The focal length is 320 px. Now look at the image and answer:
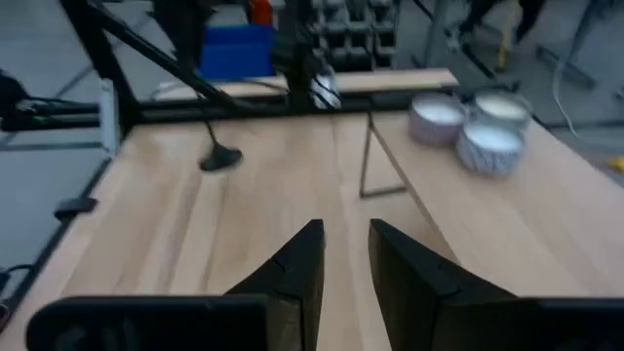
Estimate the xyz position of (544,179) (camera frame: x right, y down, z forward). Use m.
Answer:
(0.233, 0.001, 0.314)

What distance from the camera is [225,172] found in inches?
22.17

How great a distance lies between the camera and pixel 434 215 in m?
0.288

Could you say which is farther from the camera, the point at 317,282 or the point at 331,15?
the point at 331,15

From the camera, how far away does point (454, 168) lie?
13.06 inches

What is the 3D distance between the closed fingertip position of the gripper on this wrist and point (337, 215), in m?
0.374

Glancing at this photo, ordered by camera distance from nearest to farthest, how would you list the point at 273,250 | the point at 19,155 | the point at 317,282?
1. the point at 317,282
2. the point at 273,250
3. the point at 19,155

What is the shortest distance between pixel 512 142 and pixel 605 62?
11.383 feet

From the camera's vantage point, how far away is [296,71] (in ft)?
2.029

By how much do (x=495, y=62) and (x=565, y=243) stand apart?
3067 mm

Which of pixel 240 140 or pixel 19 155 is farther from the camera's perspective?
pixel 19 155

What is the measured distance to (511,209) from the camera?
0.948 ft

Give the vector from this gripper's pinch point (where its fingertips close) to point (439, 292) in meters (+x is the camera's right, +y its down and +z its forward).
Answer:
(0.013, 0.003, -0.050)

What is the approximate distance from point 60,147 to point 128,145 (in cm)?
210.6

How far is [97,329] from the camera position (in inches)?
1.41

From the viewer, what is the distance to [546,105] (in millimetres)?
2262

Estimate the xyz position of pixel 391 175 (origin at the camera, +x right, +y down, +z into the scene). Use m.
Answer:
(0.135, -0.006, 0.542)

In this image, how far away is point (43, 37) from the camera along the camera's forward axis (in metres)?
3.431

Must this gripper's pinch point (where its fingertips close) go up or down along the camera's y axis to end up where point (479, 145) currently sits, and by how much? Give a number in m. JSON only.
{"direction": "up", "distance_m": 0.050}

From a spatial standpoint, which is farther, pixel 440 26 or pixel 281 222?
pixel 440 26

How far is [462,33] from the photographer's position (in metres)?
2.915

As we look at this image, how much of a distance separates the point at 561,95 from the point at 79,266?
3.030 m

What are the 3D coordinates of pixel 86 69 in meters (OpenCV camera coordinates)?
(-2.059, -0.989, 2.832)

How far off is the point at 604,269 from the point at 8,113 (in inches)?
38.72

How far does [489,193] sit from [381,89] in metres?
0.483

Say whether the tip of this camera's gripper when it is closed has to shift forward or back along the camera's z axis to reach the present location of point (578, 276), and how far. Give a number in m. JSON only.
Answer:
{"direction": "forward", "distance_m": 0.130}

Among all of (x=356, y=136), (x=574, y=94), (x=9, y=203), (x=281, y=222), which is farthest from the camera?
(x=574, y=94)
